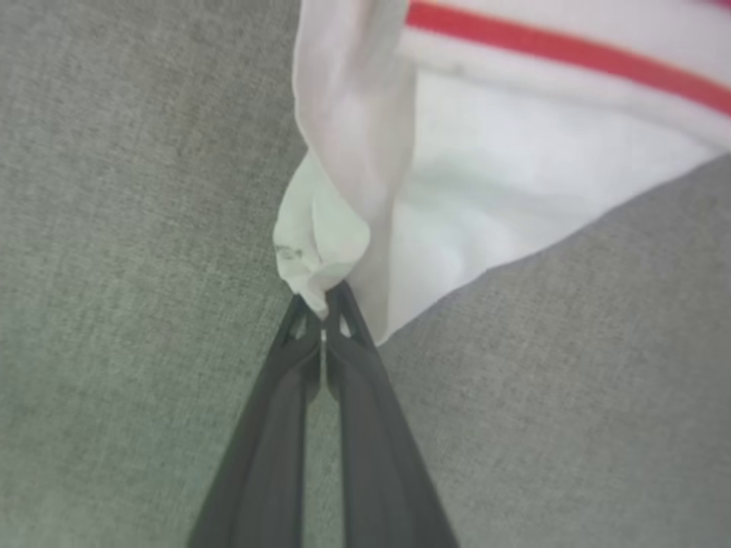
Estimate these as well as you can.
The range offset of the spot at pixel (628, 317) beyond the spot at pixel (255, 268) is 0.02 m.
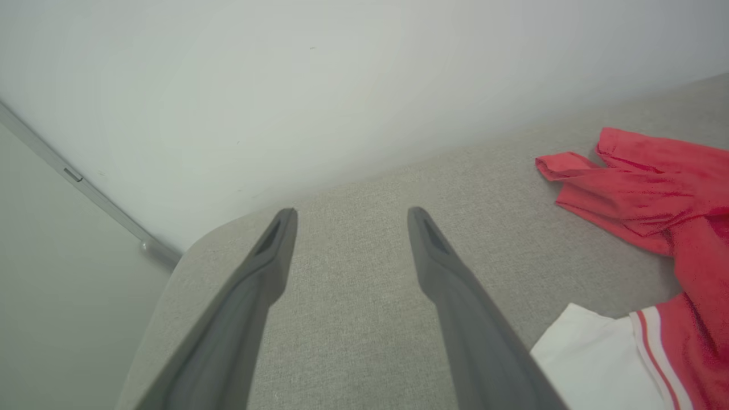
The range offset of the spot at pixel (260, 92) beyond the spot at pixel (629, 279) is 0.29 m.
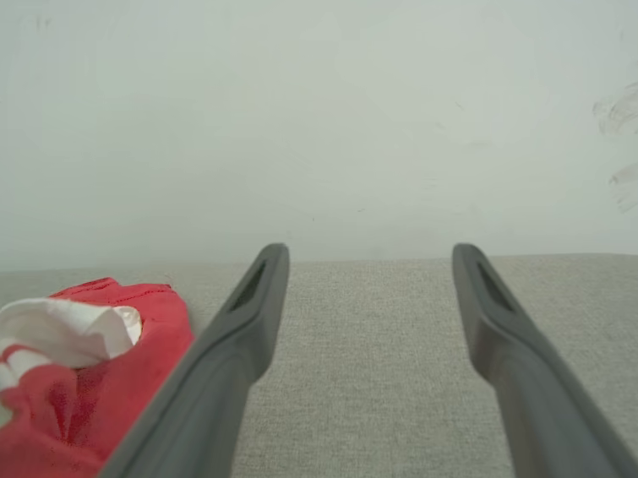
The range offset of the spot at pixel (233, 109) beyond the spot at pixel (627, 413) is 0.33 m.
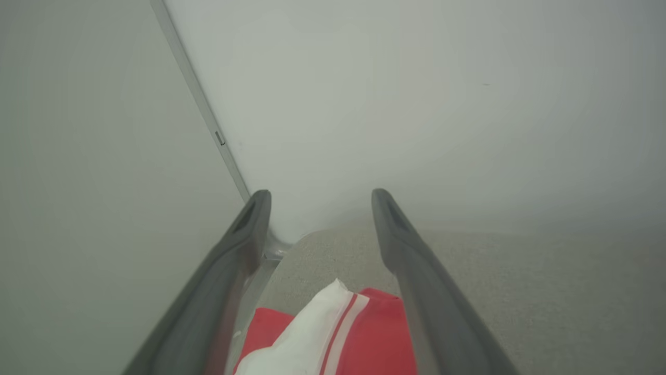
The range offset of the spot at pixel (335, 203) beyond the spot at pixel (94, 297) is 0.27 m.
